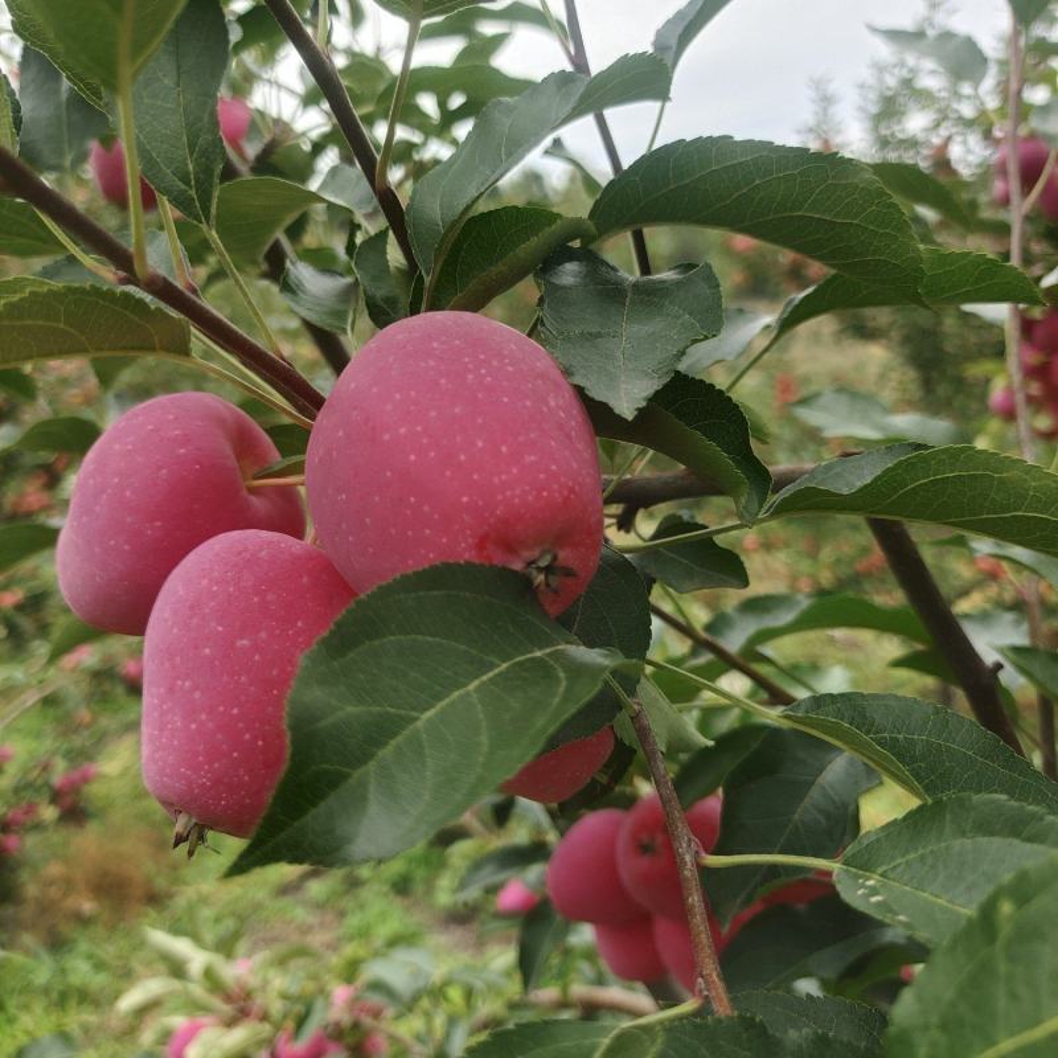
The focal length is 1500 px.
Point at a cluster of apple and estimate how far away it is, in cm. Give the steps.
Position in the image: (374, 519)
Edge pixels: (144, 642), (577, 400)
Size in pixels = √((577 - 144)² + (642 - 400)²) = 496 px
Physical size ≈ 8.6 cm
Distance from the camera = focal length · physical size / size in pixels = 1500 · 8.6 / 496 = 26.0 cm
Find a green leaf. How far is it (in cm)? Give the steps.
Position in the image: (417, 708)
Edge pixels: (232, 869), (541, 610)
Size in pixels = √((541 - 232)² + (869 - 610)²) = 403 px
Physical size ≈ 5.9 cm
Distance from the camera = focal length · physical size / size in pixels = 1500 · 5.9 / 403 = 22.0 cm
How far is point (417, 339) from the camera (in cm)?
26.2
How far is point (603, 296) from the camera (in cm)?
27.6
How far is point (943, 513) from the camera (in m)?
0.276
